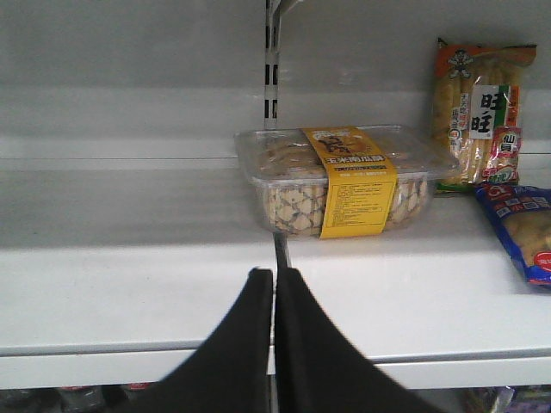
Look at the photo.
What's the length of the vector from the surface at (460, 176) to the surface at (329, 347) in cm? Round it. Answer in JSON. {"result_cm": 55}
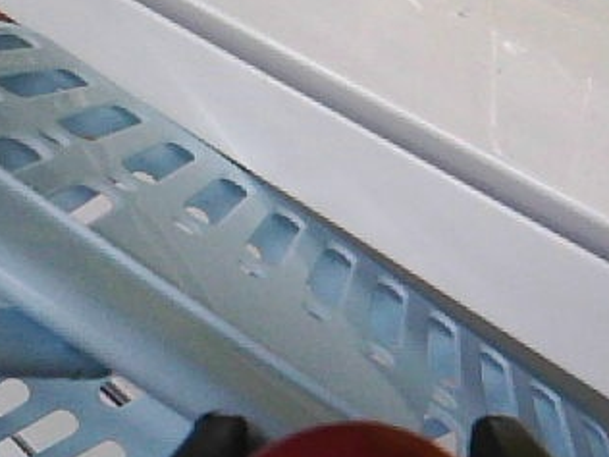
What's the length of the vector from the surface at (579, 10) to the surface at (584, 178) in cm? Round it. Answer in JSON. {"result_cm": 8}
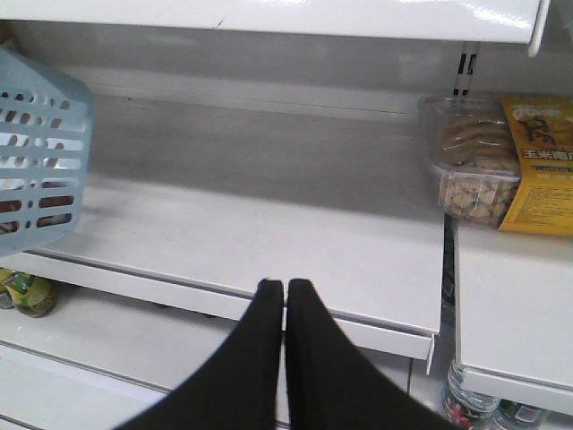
What's the length of the vector from the surface at (207, 362) to the surface at (303, 130) in cm? Round it. Answer in JSON. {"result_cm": 60}
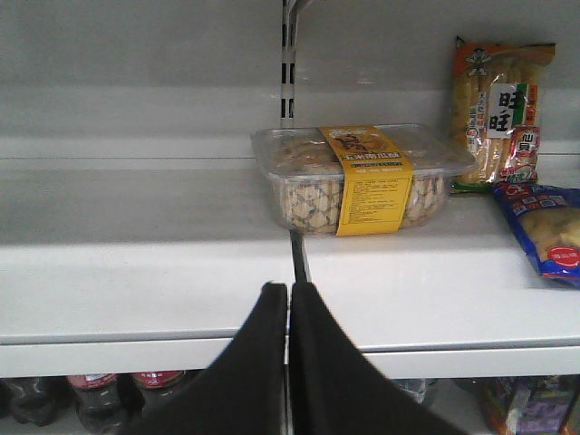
What's the length of the vector from the surface at (47, 62) to the surface at (401, 256) in cm? Round it. Answer in JSON. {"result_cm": 52}
